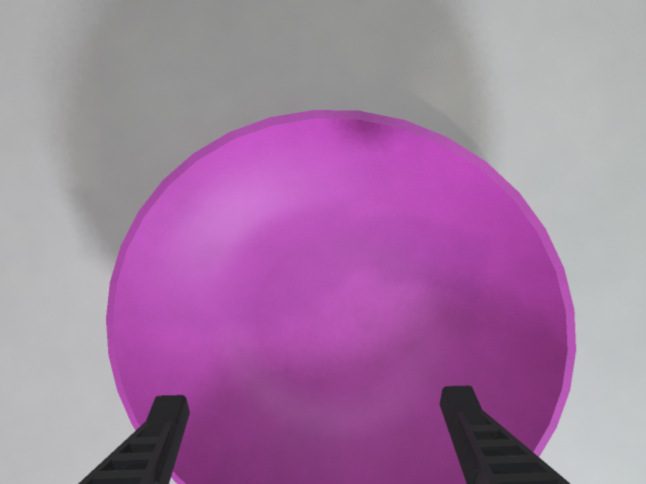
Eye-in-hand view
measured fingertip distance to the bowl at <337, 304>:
7 cm
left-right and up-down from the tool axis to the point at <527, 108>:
Right by 9 cm and up by 7 cm
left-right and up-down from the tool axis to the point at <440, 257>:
Right by 6 cm and up by 1 cm
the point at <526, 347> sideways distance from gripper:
Right by 9 cm
